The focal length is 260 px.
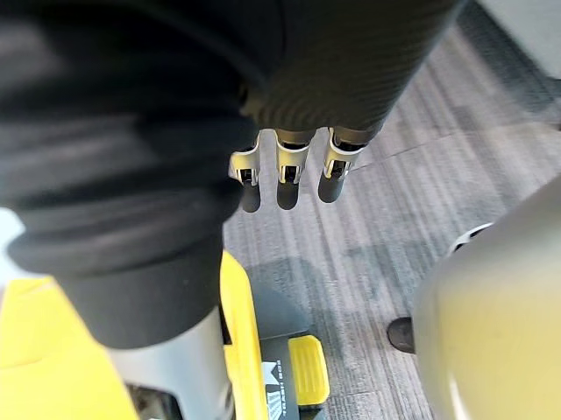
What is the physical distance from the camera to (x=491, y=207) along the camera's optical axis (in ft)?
1.726

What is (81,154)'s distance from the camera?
0.130ft

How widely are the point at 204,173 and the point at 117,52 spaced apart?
23mm

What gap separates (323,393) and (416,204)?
0.432 metres

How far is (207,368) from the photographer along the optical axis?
6.9 centimetres

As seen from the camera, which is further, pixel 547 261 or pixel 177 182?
pixel 547 261

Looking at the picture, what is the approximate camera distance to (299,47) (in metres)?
0.051

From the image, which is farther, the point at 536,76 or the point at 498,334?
the point at 536,76

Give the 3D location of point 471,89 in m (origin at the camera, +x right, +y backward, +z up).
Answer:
(0.457, -0.611, 0.306)

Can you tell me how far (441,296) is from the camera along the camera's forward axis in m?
0.144

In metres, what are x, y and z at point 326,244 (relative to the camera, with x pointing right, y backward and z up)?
(0.127, -0.636, -0.055)

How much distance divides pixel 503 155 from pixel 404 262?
0.979ft

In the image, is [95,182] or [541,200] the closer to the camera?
[95,182]

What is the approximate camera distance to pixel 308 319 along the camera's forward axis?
59.8 cm

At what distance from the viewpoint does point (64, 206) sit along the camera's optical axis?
0.141ft

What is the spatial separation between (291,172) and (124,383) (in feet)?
0.388

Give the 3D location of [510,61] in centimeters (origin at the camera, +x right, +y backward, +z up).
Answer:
(54.1, -59.5, 36.7)

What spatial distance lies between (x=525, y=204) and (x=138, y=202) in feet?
0.486

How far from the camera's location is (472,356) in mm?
127

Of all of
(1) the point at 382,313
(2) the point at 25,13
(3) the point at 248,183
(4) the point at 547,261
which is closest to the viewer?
(2) the point at 25,13

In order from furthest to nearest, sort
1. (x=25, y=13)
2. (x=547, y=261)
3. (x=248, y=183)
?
(x=248, y=183)
(x=547, y=261)
(x=25, y=13)

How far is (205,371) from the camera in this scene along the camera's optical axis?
69mm

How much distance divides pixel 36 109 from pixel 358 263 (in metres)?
0.609
